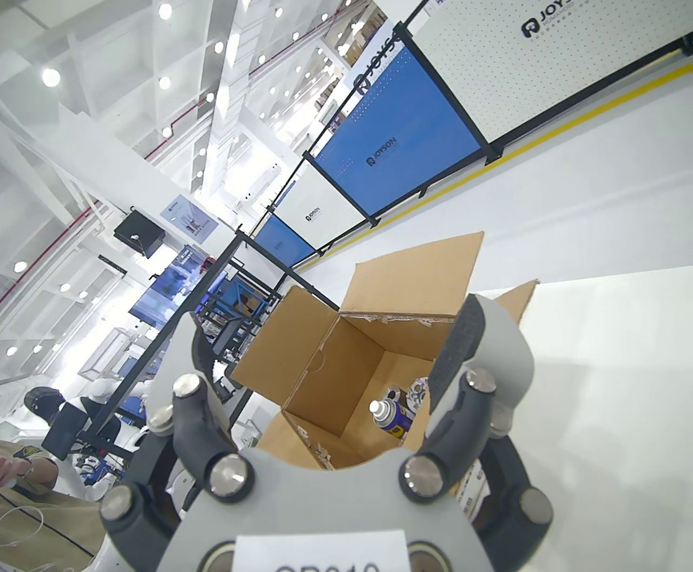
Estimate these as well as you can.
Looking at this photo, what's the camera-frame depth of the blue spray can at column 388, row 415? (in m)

About 0.366 meters.

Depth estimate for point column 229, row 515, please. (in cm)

Depth: 5.1 centimeters.

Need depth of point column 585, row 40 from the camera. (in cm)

Point column 585, row 40 sits about 123.0 centimeters away.

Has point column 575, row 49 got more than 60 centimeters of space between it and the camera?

yes

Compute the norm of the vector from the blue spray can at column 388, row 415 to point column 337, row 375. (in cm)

18.9 centimeters or so.

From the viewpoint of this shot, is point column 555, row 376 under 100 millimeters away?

no

